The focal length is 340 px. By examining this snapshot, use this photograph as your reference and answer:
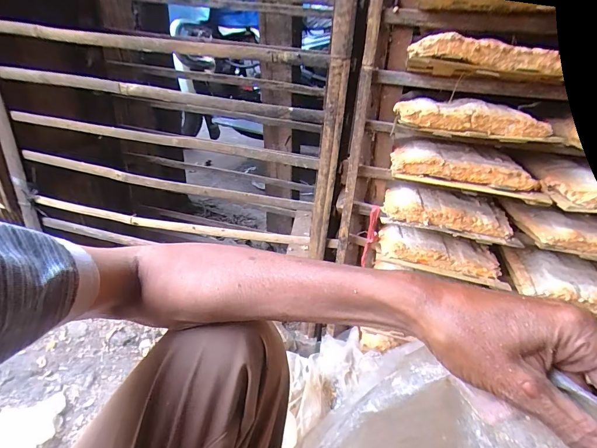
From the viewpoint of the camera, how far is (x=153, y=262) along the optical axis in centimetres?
31.2

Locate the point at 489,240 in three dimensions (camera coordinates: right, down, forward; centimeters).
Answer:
(32.5, 2.7, 57.9)

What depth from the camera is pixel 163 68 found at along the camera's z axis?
3.437ft

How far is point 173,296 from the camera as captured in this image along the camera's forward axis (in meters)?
0.30

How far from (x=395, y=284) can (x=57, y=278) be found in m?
0.24

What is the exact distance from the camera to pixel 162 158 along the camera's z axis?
3.767ft

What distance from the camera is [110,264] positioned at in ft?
1.01

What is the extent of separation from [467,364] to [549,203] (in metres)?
0.43

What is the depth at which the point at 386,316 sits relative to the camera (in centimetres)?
25.5

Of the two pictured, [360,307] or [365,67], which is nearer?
[360,307]

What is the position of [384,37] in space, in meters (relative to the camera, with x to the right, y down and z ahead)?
(0.141, -0.308, 0.564)

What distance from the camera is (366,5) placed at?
573 mm

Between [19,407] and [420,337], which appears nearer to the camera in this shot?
[420,337]

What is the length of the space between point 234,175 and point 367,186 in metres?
0.56

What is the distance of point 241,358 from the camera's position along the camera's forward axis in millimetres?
292

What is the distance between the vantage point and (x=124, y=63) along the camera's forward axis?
1047mm

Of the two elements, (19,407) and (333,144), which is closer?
(333,144)

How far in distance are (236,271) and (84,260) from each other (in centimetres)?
12.1

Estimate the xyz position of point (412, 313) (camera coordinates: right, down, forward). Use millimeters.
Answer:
(79, 62, 238)

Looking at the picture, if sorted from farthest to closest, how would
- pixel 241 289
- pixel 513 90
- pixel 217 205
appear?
pixel 217 205
pixel 513 90
pixel 241 289

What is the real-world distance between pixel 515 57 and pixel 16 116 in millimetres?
1040

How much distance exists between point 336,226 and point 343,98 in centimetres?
25.4

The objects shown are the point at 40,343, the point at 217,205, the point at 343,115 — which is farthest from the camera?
the point at 217,205
